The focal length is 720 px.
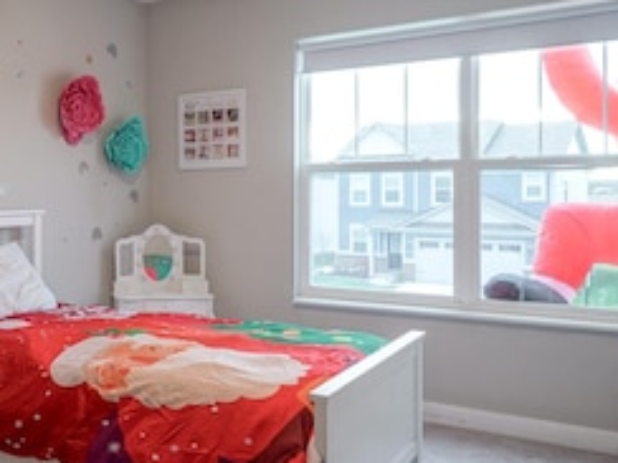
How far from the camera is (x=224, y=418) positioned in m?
2.32

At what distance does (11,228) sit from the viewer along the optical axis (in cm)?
379

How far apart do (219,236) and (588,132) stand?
7.01ft

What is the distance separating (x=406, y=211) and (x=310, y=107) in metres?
0.88

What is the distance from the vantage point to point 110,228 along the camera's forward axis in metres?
4.58

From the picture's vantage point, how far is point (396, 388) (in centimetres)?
298

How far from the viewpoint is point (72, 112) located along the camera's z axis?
406cm

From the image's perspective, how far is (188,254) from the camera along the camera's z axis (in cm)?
484

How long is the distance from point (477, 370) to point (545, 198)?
99 centimetres

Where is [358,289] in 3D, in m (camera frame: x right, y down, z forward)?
(0.24, 0.35, 4.65)

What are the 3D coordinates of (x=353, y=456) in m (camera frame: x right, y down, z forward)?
(0.11, 0.72, 2.45)

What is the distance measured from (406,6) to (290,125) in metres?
0.94

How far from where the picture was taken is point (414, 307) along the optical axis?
4.46 metres

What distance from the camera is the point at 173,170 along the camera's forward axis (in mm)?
4873

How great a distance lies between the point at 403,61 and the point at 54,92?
6.71 feet

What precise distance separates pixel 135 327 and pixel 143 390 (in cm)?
81

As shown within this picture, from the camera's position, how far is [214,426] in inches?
91.3

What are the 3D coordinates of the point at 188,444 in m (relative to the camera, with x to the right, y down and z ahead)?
(-0.40, 0.69, 2.32)
